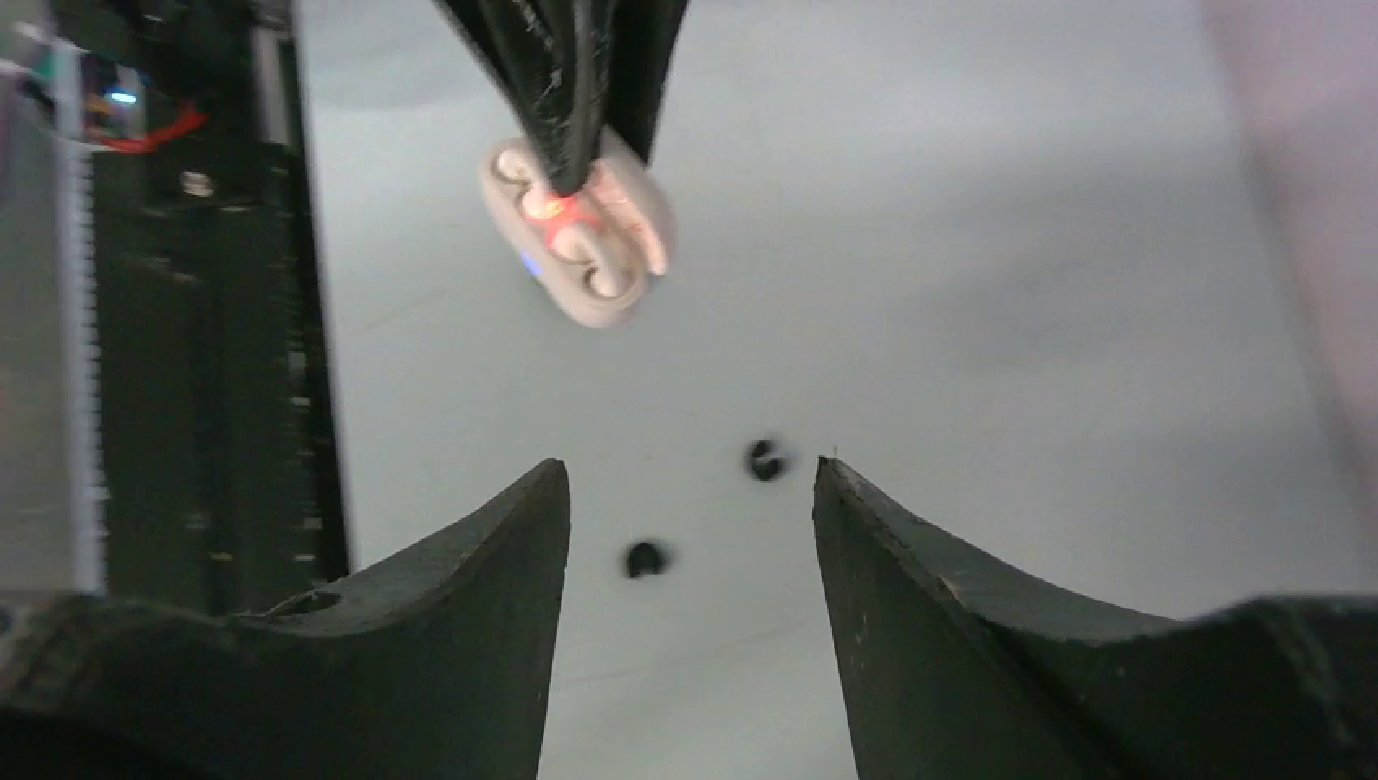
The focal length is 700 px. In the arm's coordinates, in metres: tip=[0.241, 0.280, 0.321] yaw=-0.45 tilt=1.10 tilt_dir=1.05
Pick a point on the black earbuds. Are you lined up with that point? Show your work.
Black earbuds: at (645, 561)
Going straight down, the gripper lands at: (630, 517)
Gap right in the image ≈ 0.010 m
Gap up in the image ≈ -0.027 m
Image right, in the arm's axes = (cos(yaw), sin(yaw)) = (cos(-0.45), sin(-0.45)) = (0.900, -0.435)
Image up, in the arm's axes = (-sin(yaw), cos(yaw)) = (0.435, 0.900)
Move = gap right × image right + gap up × image up = 0.010 × (0.900, -0.435) + (-0.027) × (0.435, 0.900) = (-0.003, -0.029) m
Goal = tip + move = (0.241, 0.280) + (-0.003, -0.029) = (0.238, 0.251) m
Distance to move = √((-0.003)² + (-0.029)²) = 0.029 m
Lined up (within 0.02 m)? 0.029 ≥ 0.02, so no
